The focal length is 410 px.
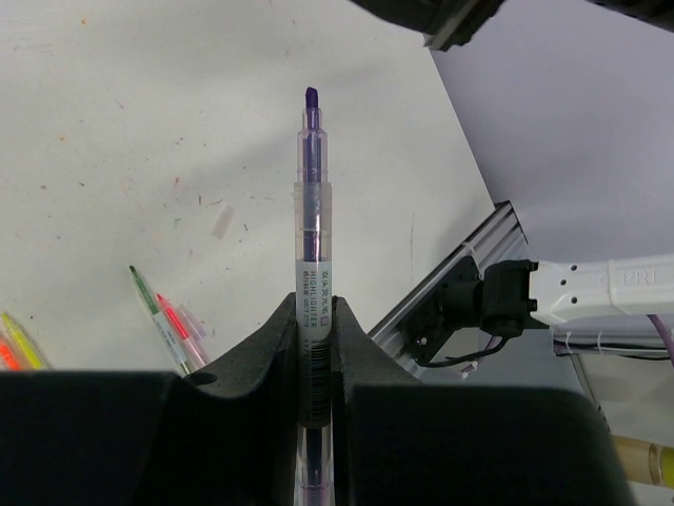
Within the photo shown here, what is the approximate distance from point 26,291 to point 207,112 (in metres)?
0.227

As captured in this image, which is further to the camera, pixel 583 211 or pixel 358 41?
pixel 583 211

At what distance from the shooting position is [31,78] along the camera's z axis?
12.62 inches

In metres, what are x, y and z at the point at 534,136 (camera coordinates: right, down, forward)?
(0.331, -0.198, 0.681)

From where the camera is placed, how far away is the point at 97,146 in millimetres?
344

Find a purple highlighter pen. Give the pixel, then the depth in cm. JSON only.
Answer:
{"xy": [312, 211], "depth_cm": 11.1}

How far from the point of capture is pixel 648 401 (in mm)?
866

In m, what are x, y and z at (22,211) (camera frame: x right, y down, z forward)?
(-0.234, -0.033, 0.305)

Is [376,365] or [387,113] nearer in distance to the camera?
[376,365]

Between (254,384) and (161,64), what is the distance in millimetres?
407

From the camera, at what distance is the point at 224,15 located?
44.1 cm

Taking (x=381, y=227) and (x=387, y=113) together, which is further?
(x=387, y=113)

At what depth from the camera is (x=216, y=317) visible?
15.22 inches

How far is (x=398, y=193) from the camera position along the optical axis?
57.6 centimetres

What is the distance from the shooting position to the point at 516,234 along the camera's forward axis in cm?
76.5

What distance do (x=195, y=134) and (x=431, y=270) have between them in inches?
14.44

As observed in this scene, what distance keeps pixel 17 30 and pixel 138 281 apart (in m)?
0.217

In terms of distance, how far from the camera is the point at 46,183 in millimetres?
317
